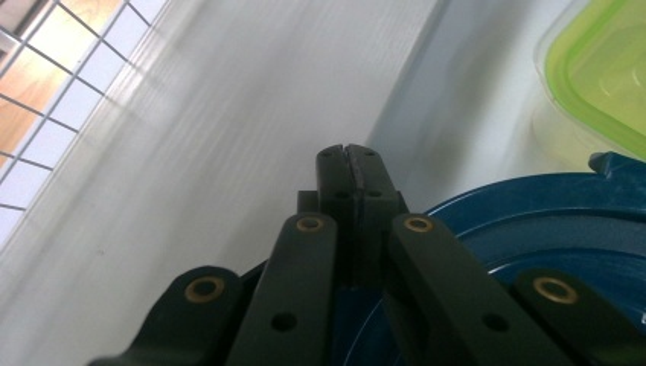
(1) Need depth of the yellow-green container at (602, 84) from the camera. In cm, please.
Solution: 11.0 centimetres.
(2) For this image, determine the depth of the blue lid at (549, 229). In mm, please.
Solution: 98 millimetres.
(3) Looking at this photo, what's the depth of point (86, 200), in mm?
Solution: 178 millimetres.
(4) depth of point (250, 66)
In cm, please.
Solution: 18.0 centimetres.
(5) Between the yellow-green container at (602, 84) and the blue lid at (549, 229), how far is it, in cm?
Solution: 5.5 centimetres.
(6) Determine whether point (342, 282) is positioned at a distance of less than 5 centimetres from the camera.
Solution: No.
